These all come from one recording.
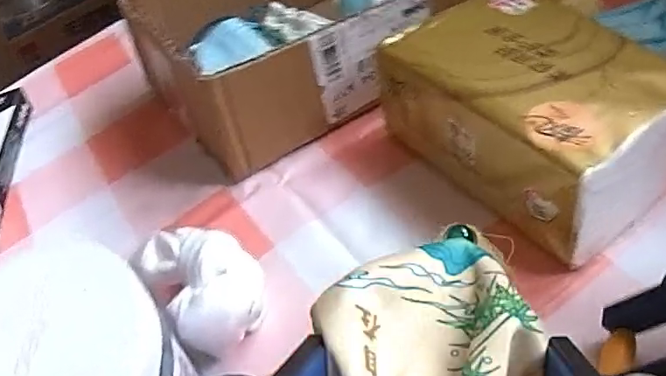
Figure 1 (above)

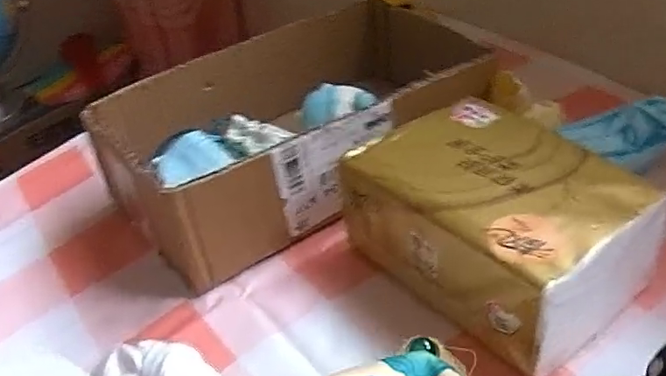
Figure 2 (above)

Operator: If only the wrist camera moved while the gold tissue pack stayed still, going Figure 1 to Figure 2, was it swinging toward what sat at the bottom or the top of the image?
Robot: the top
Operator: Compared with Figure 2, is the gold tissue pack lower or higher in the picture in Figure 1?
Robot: higher
